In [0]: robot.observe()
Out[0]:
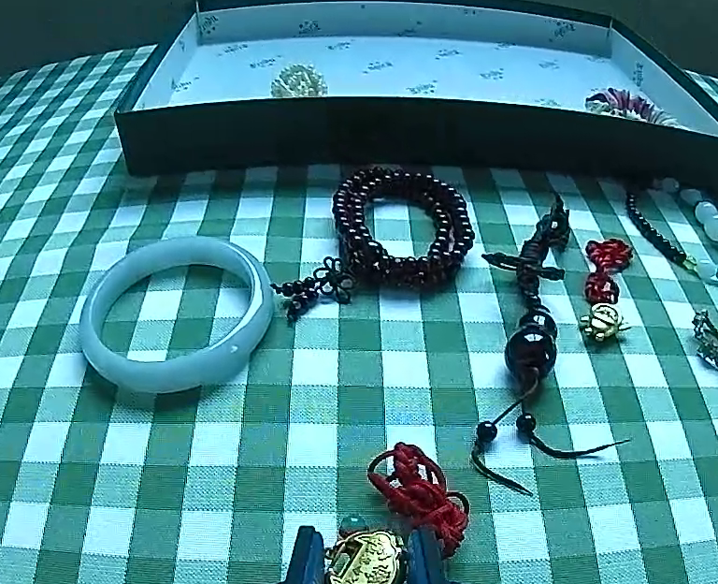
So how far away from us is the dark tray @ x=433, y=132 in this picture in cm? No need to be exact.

26

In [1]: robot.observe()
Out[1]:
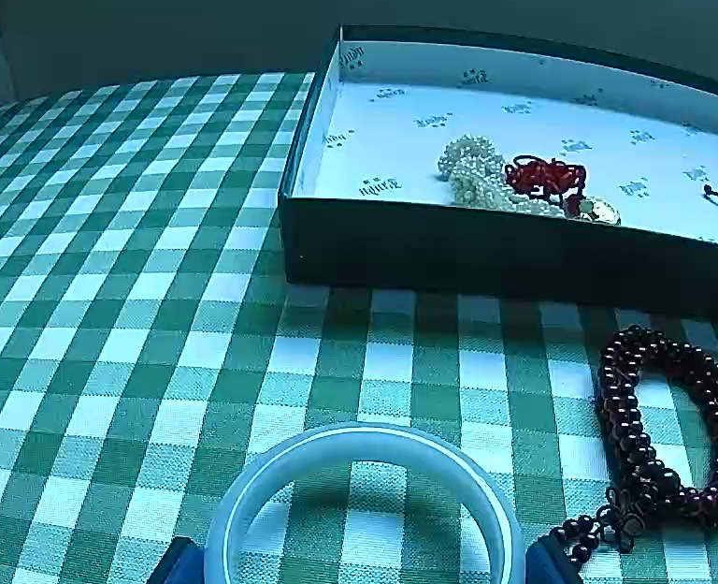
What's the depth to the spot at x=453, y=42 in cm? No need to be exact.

33

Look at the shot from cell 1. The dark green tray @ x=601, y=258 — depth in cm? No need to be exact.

18

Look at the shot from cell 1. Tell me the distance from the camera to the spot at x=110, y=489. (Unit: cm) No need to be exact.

14

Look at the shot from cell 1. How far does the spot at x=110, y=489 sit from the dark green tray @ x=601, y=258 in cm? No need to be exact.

16

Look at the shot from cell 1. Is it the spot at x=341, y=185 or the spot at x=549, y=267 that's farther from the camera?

spot at x=341, y=185

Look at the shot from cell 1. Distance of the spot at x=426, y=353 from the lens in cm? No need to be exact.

17

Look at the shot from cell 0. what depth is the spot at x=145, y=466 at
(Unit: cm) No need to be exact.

15

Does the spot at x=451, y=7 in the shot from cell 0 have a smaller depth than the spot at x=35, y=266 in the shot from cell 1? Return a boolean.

False

